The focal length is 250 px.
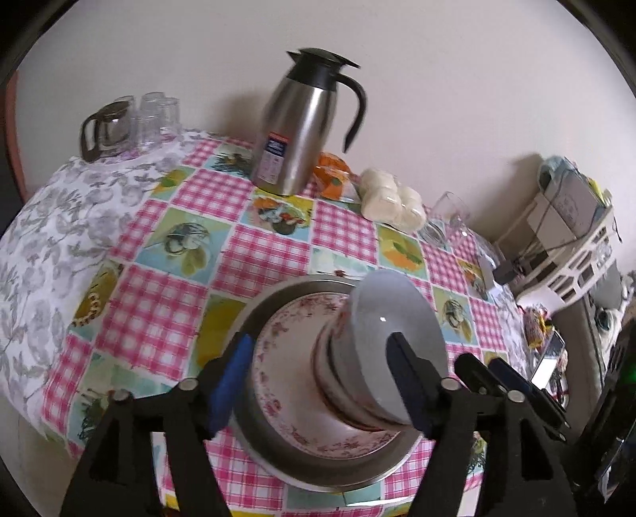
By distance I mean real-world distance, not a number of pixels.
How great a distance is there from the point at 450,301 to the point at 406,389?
0.42 meters

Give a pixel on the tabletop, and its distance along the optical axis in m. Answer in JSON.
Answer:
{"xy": [258, 254], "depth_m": 0.343}

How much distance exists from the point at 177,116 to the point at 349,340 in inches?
23.79

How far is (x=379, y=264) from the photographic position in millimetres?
420

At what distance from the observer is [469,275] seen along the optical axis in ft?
1.69

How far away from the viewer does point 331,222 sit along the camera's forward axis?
17.17 inches

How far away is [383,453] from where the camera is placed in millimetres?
190

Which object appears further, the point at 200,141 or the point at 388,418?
the point at 200,141

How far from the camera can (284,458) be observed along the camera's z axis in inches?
6.56

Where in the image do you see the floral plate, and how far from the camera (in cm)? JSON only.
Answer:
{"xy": [287, 358], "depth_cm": 23.7}

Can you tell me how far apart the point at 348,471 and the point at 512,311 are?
0.63m

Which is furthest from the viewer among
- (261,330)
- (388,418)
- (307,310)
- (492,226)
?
(492,226)

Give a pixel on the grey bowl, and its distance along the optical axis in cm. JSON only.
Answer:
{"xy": [397, 308], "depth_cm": 19.5}

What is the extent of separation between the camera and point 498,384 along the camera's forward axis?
0.364 feet

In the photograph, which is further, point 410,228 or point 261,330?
point 410,228

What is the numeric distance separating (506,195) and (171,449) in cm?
90.9

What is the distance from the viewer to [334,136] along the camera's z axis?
1.721ft

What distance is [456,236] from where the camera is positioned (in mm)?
470

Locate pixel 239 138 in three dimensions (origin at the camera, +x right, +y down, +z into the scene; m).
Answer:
(-0.192, -0.334, 0.518)

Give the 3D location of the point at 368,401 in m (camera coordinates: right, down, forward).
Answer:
(0.029, 0.072, 0.123)
